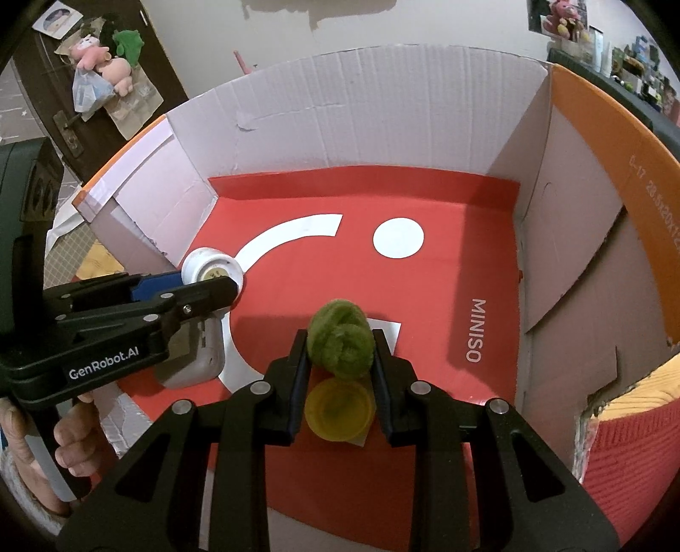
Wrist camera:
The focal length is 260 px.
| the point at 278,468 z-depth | 3.8 in |
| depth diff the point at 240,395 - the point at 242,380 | -2.4 in |
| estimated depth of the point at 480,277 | 5.1 in |
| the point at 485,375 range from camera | 4.0 in |
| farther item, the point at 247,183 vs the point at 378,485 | the point at 247,183 |
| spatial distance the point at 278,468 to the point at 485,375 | 4.3 in |
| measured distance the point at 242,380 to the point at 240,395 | 2.8 in |
